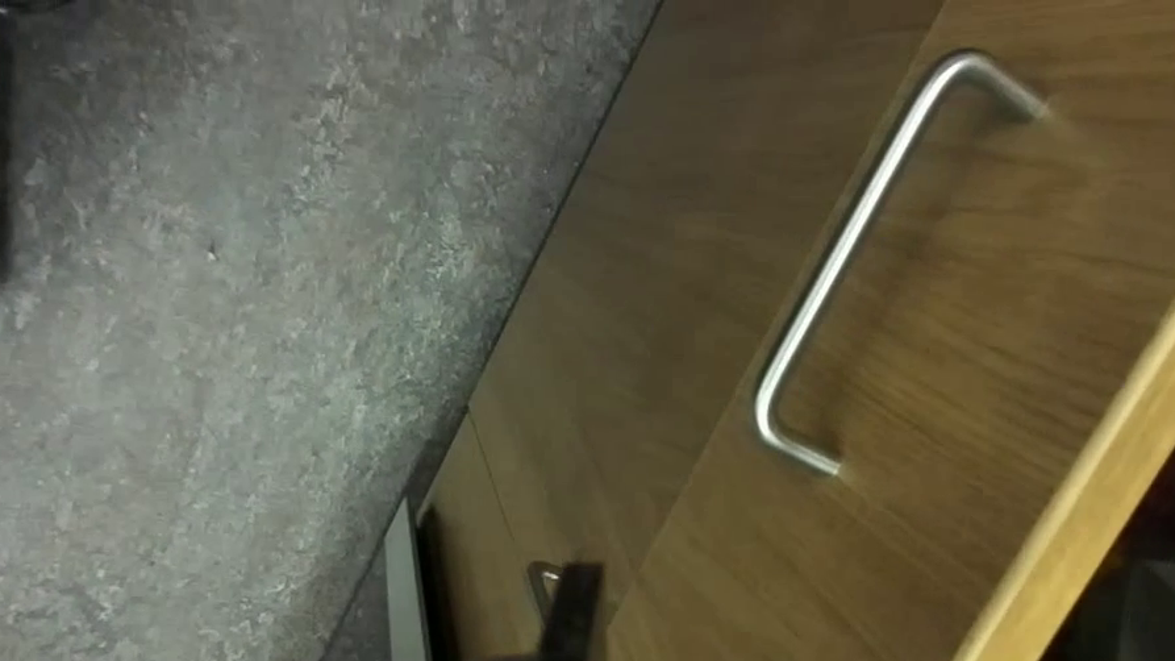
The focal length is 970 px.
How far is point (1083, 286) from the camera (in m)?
0.20
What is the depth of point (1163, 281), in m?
0.19
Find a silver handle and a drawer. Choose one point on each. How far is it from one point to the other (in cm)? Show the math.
Silver handle: pixel (967, 67), depth ≈ 23.2 cm
Drawer: pixel (950, 429), depth ≈ 22.2 cm
Difference across the image ≈ 8.8 cm
Depth difference = 23.2 − 22.2 = 1.0 cm
Straight-line distance = √(difference across the image² + depth difference²) = √(8.8² + 1.0²) = 8.9 cm
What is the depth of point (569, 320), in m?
0.70
